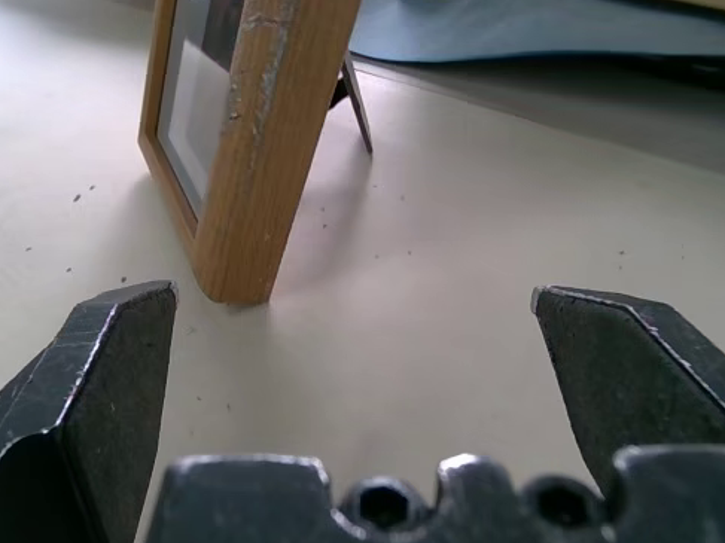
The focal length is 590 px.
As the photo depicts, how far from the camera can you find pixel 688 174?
284mm

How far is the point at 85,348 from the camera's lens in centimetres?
6.7

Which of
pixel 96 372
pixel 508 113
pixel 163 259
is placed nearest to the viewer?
pixel 96 372

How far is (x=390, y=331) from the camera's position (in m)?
0.190

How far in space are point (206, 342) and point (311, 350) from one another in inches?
1.34

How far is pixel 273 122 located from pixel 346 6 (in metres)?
0.034

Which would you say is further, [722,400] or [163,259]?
[163,259]

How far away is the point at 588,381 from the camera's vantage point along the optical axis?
9.0 centimetres

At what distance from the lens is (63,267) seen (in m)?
0.211

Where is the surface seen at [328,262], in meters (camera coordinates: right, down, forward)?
(-0.013, -0.003, 0.220)

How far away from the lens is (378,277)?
0.701 feet

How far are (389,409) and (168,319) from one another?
3.29 inches

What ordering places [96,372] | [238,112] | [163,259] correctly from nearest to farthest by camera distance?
[96,372] < [238,112] < [163,259]

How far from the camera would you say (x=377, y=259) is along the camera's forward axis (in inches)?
8.75

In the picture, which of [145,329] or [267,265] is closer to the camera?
[145,329]

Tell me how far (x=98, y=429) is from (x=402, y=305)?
144mm

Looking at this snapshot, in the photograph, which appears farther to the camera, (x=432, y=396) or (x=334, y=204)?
(x=334, y=204)

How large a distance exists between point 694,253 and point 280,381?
169mm

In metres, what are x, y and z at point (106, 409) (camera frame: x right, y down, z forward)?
(-0.030, 0.016, 0.066)

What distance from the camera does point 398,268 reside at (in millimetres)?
218

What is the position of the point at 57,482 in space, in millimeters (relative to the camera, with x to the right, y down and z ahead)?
(-31, 22, 57)

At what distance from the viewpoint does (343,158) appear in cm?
28.5
